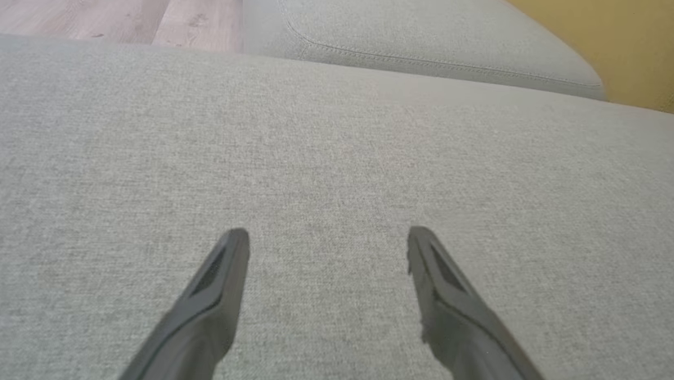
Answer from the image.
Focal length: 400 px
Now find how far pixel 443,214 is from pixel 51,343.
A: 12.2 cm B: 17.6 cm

B: 17.6 cm

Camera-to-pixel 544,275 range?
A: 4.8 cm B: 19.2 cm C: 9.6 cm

B: 19.2 cm

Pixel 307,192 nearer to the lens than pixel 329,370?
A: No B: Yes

A: No

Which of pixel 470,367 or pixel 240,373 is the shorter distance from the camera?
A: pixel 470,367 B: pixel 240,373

A: pixel 470,367

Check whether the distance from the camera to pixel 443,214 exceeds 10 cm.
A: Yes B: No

A: Yes

